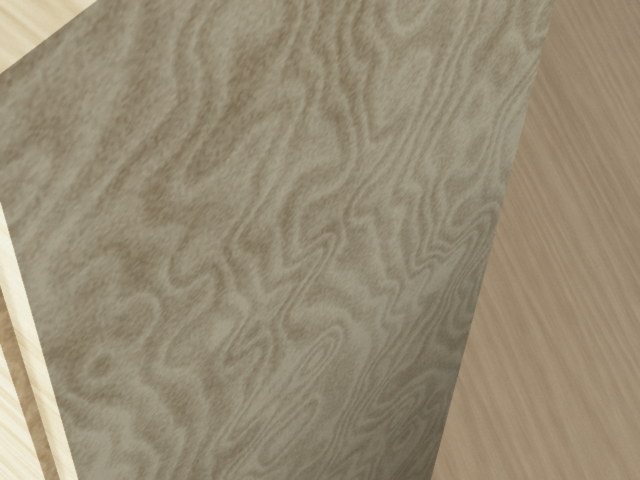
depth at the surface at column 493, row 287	36.9in
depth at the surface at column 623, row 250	37.6in
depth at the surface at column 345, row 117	11.9in
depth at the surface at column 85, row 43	8.2in
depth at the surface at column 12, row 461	12.8in
